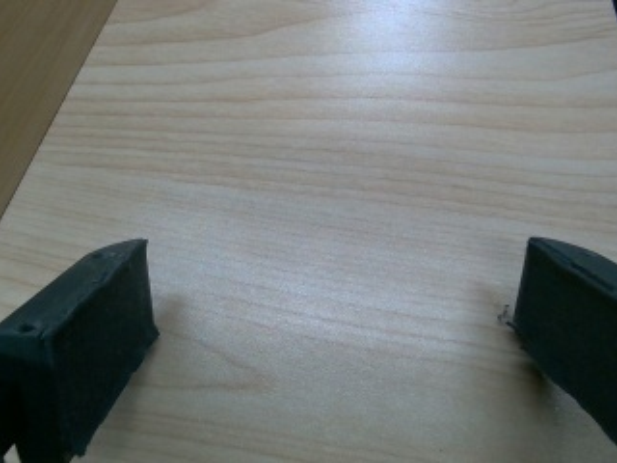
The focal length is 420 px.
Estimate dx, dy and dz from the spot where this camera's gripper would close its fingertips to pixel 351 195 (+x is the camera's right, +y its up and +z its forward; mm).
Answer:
(6, 17, 7)

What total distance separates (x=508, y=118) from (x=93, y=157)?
12.9 cm

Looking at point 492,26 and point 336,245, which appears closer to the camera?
point 336,245

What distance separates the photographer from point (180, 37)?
0.495 ft

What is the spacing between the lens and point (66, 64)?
14.1cm

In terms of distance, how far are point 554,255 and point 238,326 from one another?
0.069m

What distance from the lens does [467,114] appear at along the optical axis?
133 mm

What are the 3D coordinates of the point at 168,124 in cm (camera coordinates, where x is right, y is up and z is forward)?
(-4.4, 3.4, 13.2)

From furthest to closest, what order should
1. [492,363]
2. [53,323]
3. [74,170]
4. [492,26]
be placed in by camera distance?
[492,26], [74,170], [492,363], [53,323]

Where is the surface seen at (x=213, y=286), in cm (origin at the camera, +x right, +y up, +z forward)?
(-2.4, -1.4, 10.7)

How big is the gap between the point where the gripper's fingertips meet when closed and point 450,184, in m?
0.041

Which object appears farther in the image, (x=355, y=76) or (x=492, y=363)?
(x=355, y=76)

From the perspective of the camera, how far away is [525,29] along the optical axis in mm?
152

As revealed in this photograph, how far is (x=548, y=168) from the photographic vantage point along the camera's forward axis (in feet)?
0.405

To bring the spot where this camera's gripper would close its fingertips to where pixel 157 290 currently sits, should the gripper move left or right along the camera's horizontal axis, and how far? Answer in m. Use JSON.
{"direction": "left", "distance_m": 0.045}

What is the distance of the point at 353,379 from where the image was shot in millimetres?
96

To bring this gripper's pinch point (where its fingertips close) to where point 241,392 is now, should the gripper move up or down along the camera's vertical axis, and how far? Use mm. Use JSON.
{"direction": "down", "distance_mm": 30}

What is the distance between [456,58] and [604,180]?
0.061 m

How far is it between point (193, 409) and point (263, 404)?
0.051ft

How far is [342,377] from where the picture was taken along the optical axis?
0.097 m

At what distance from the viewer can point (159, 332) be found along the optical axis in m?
0.101

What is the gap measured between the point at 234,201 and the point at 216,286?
2.6 centimetres

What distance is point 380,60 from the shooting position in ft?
0.475

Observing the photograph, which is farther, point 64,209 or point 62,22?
point 62,22

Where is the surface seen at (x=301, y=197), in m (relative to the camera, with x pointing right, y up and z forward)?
(-0.002, 0.010, 0.119)

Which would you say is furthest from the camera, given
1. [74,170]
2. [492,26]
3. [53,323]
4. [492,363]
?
[492,26]
